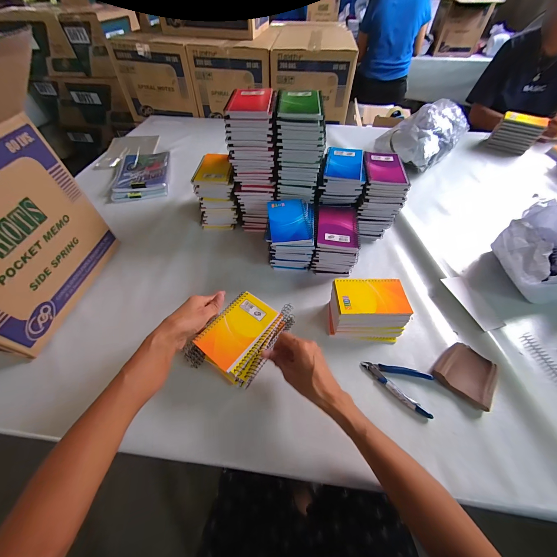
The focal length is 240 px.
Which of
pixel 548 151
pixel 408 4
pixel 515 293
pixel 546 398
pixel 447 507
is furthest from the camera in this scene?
pixel 408 4

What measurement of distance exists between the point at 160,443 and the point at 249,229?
0.498m

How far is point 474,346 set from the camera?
46.4cm

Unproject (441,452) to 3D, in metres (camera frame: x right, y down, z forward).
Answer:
(0.249, 0.265, 0.363)

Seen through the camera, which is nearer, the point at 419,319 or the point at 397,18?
the point at 419,319

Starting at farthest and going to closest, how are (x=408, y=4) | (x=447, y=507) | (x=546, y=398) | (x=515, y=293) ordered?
(x=408, y=4) > (x=515, y=293) > (x=546, y=398) > (x=447, y=507)

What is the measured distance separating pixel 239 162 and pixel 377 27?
196.8 cm

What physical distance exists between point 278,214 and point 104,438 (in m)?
0.450

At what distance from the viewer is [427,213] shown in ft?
2.498

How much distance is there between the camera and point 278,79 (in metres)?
1.017

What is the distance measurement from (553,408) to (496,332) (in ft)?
0.447

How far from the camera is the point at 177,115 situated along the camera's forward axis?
1.170 m

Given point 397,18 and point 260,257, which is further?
point 397,18

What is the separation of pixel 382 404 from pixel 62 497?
42.0 centimetres

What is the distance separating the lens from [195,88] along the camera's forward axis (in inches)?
42.78

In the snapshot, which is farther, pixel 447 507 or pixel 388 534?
pixel 388 534

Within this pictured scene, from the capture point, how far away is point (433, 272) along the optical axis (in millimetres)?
564

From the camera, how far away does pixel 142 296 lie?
0.530 metres

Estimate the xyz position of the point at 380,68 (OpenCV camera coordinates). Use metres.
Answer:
(0.760, -1.561, 1.777)

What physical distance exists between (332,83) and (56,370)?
1.293 meters

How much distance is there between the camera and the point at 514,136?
932 mm

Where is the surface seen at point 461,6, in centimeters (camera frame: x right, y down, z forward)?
(134.6, -200.4, 175.6)

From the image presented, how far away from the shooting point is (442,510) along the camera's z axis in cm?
26.6
